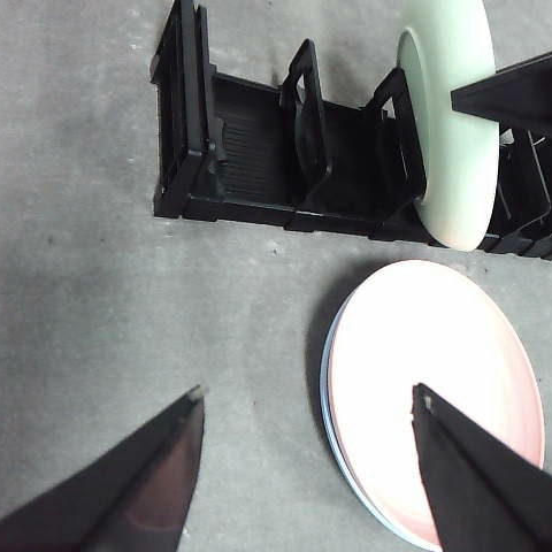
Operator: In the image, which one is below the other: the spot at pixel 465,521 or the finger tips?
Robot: the spot at pixel 465,521
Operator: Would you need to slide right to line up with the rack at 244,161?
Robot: no
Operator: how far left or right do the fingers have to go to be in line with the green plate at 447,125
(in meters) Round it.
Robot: right: 0.08 m
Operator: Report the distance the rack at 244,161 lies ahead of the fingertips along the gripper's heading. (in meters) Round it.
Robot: 0.29 m
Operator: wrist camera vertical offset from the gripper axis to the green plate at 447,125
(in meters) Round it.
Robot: up: 0.05 m
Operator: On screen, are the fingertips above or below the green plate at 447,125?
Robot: below
